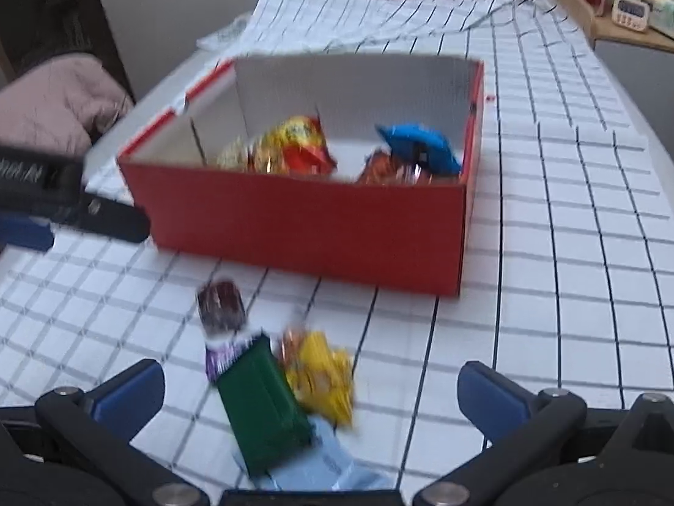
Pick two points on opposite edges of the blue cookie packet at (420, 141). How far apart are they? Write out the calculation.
Actual size ≈ 3.3 cm
Endpoints: (412, 163), (427, 127)
Size in pixels = √((427 - 412)² + (163 - 127)²) = 39 px
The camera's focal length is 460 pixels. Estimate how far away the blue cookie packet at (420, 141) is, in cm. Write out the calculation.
Distance = focal length × actual size / size in pixels = 460 × 3.3 / 39 = 38.9 cm
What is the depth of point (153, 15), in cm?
116.0
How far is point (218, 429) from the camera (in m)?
0.287
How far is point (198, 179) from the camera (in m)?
0.326
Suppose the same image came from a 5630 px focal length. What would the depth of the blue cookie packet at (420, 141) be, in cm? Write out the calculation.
Distance = focal length × actual size / size in pixels = 5630 × 3.3 / 39 = 476.4 cm
